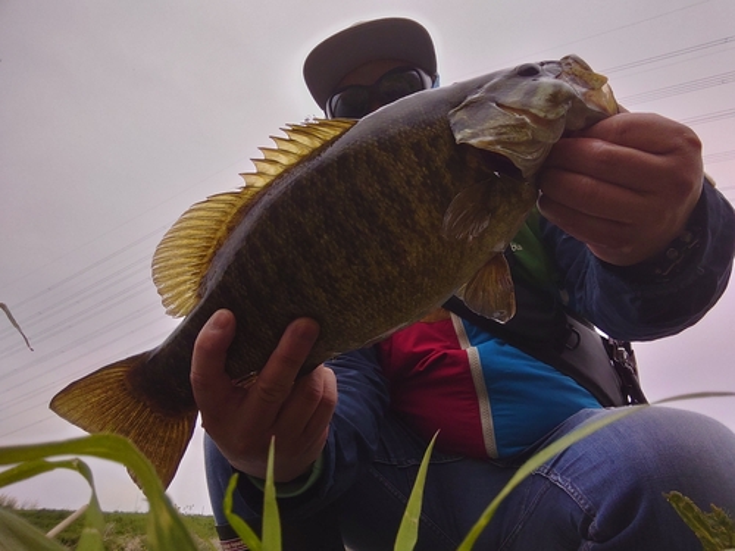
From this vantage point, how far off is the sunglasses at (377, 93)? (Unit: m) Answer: Somewhere near 0.91 m.
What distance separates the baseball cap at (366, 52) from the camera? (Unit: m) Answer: I'd estimate 0.97 m.
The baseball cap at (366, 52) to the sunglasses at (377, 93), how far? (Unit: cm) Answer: approx 9 cm
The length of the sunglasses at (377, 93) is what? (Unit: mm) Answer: 148 mm, roughly.
